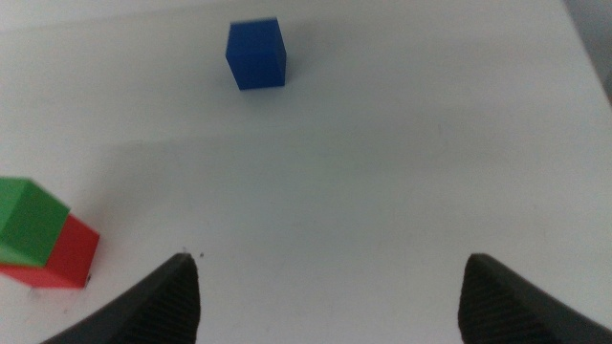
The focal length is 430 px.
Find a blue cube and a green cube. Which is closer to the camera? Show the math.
Blue cube: at (255, 53), depth ≈ 43.1 cm
Green cube: at (32, 213), depth ≈ 32.0 cm
Comparison: 32.0 < 43.1
Closer to the camera: green cube
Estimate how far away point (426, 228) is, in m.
0.356
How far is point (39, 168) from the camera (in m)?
0.460
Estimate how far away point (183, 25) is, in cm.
55.7
